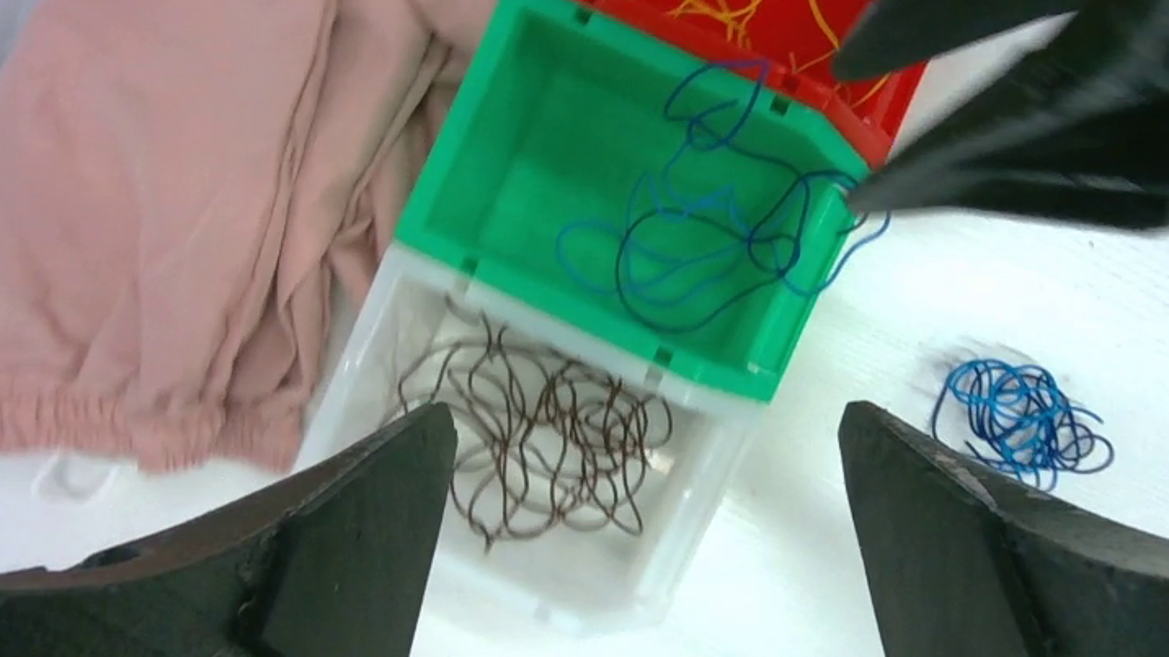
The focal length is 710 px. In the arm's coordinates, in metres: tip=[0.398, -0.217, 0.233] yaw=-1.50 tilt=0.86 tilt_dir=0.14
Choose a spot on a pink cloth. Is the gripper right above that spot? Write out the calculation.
Pink cloth: at (164, 175)
Where the gripper would land: (674, 362)
Gap right in the picture ~ -0.231 m
Gap up in the picture ~ 0.083 m
Picture right, in the arm's axes = (cos(yaw), sin(yaw)) = (cos(-1.50), sin(-1.50)) = (0.071, -0.997)
Picture up, in the arm's axes = (-sin(yaw), cos(yaw)) = (0.997, 0.071)
Move = gap right * picture right + gap up * picture up = -0.231 * (0.071, -0.997) + 0.083 * (0.997, 0.071) = (0.066, 0.236) m
Target = tip + move = (0.398, -0.217) + (0.066, 0.236) = (0.464, 0.019) m
Length of the move = sqrt(0.066**2 + 0.236**2) = 0.245 m
Lined up (within 0.02 m)? 0.245 >= 0.02, so no
